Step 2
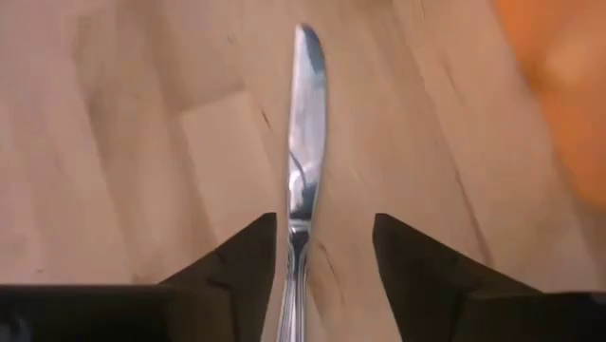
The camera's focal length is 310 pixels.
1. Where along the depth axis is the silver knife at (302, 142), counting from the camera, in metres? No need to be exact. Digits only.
0.17
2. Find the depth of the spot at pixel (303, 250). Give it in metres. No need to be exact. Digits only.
0.16
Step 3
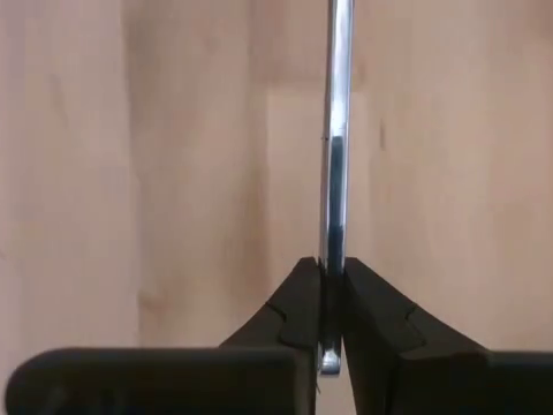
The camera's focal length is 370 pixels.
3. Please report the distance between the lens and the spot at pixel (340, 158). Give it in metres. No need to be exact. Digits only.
0.10
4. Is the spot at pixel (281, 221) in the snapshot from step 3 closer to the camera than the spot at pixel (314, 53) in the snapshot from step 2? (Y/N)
Y
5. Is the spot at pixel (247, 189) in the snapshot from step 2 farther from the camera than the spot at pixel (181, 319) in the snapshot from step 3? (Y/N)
Y
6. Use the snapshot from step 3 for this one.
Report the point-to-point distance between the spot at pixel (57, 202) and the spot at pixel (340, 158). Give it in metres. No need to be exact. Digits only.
0.11
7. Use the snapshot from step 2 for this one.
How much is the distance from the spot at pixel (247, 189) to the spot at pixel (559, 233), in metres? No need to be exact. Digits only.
0.16
